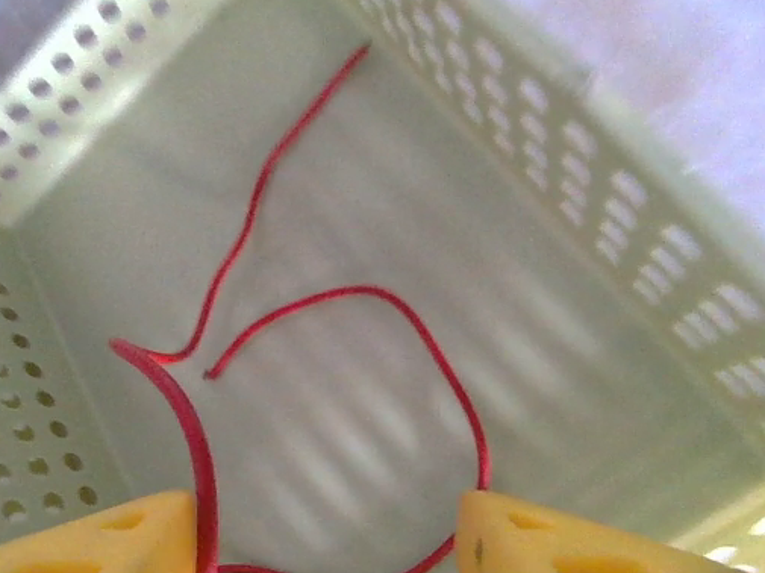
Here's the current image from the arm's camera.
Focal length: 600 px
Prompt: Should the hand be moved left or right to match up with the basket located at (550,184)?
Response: Right.

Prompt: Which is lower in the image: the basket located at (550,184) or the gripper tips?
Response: The gripper tips.

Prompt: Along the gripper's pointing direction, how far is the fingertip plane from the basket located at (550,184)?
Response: Approx. 3.9 inches.

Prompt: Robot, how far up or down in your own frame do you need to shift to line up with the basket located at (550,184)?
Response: 1.1 inches up.

